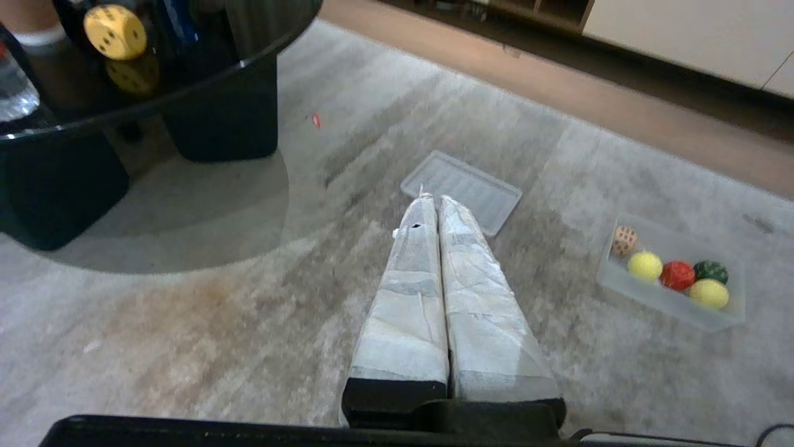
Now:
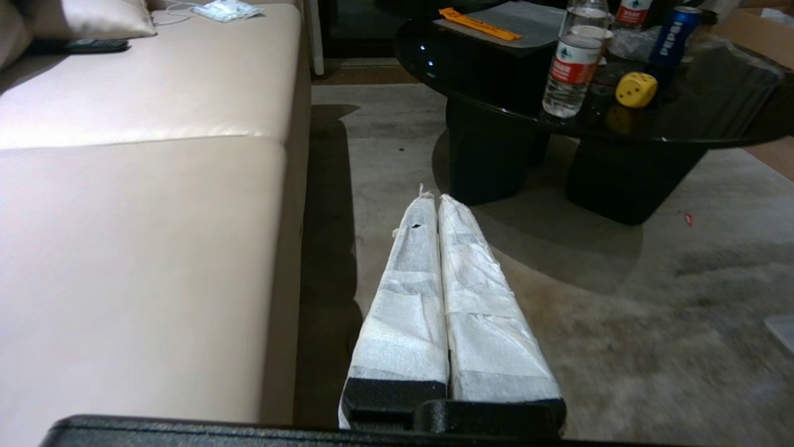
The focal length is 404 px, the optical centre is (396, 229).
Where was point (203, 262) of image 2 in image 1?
out of view
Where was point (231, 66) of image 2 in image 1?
out of view
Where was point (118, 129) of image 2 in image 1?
out of view
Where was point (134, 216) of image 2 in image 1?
out of view
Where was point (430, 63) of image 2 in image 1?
out of view
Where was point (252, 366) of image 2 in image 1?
out of view
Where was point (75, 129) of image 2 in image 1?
out of view
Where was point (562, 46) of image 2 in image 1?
out of view
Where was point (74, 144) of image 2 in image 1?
out of view
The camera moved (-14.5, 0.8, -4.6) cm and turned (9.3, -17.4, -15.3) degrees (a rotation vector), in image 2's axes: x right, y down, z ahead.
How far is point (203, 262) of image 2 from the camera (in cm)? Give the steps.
Match in image 1: out of view, so can't triangulate
Depth: about 41.9 cm
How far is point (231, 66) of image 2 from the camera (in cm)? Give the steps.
Match in image 1: out of view, so can't triangulate
Depth: about 82.8 cm
